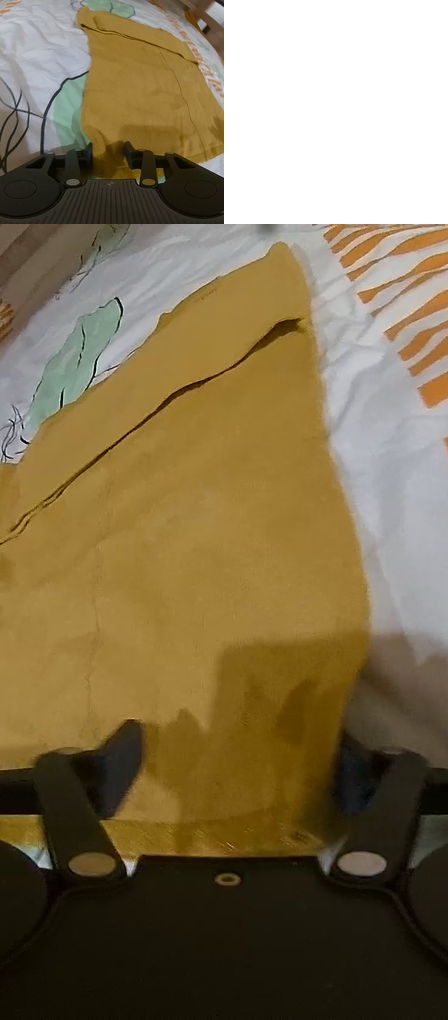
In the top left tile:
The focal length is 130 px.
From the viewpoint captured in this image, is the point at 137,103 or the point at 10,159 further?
the point at 137,103

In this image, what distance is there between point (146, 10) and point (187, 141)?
68.1 cm

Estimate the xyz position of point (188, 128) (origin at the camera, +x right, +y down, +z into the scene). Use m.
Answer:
(0.147, 0.031, 0.216)

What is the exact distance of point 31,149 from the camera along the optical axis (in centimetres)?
12.2

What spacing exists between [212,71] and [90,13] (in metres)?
0.60

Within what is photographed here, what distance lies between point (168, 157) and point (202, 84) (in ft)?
1.23

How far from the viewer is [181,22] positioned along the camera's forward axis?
67.9 cm

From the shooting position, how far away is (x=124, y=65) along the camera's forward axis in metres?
0.24

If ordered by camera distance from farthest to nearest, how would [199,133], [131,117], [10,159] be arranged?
[199,133]
[131,117]
[10,159]

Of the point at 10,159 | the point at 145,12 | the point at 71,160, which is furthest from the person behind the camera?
the point at 145,12

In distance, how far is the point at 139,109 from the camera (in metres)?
0.20

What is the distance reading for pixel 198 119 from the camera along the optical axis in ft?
0.80

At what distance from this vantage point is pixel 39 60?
0.18 metres

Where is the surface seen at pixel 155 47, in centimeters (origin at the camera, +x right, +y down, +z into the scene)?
(12.8, -18.9, 32.9)

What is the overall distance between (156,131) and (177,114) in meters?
0.07

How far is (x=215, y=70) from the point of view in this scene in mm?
504

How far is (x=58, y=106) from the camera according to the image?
0.16 m

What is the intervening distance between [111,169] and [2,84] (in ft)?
0.63

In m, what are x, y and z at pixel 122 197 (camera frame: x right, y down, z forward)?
(0.005, 0.039, 0.050)

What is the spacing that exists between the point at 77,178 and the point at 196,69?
0.48m

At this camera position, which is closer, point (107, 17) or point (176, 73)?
point (176, 73)

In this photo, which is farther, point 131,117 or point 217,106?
point 217,106

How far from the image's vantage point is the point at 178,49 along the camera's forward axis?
0.38 meters
